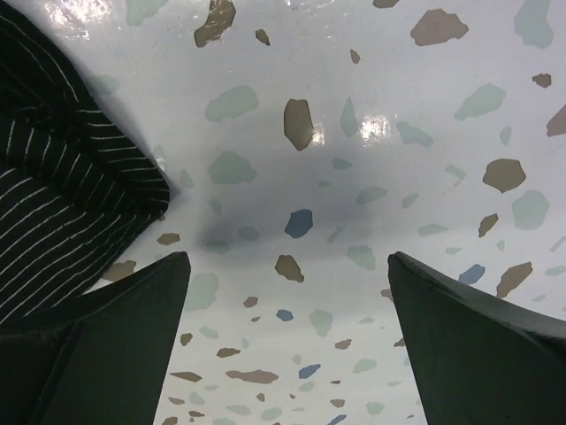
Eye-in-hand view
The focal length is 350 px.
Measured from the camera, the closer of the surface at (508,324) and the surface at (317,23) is the surface at (508,324).
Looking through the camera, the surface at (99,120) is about 13 cm away.
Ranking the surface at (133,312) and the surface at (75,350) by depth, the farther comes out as the surface at (133,312).
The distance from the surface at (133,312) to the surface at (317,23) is 11 cm.
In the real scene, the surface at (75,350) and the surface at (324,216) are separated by 11 cm, point to point.
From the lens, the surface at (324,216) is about 16 cm away.
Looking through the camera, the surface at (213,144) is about 14 cm away.
